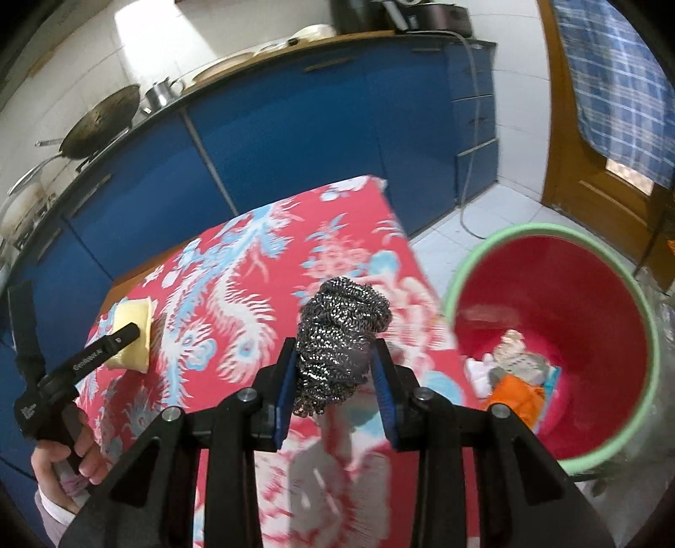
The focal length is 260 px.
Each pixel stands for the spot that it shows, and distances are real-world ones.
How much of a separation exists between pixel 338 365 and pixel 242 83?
2.001ft

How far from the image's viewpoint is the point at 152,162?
0.421 meters

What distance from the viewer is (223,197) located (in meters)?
0.565

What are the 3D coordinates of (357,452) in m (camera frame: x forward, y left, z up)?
(0.131, -0.013, -0.105)

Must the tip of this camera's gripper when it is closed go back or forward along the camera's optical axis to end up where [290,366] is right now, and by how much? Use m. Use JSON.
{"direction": "back", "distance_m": 0.030}

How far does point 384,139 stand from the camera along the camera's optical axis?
2.297ft

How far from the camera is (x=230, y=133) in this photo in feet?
1.599

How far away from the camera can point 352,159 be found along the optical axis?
687 mm

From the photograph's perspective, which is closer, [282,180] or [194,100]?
[194,100]

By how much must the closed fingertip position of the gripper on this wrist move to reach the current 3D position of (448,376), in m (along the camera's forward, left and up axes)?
(0.018, -0.071, -0.026)

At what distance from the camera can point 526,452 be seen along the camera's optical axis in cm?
4.6

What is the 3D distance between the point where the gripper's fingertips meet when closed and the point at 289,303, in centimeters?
11.1

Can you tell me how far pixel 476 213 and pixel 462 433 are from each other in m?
1.217

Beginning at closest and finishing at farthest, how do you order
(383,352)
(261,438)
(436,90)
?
(261,438)
(383,352)
(436,90)

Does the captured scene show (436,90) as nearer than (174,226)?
No

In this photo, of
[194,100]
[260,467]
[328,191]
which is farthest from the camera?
[194,100]

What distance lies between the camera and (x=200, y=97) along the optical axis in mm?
400

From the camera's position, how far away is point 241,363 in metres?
0.199

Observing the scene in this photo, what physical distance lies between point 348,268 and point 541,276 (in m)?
0.246

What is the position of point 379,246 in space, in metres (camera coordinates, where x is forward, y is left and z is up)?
(0.246, -0.042, 0.032)

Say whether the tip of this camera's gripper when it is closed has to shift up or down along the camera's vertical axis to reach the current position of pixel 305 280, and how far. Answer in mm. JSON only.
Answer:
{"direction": "up", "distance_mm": 35}

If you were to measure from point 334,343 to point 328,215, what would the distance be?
223 millimetres

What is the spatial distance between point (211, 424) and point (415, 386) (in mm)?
70

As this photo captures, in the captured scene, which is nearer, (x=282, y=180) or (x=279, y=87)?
(x=279, y=87)

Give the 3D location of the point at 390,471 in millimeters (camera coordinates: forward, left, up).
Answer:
(118, -31, -112)

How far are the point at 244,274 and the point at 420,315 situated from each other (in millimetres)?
194

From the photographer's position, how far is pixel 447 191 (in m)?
0.983
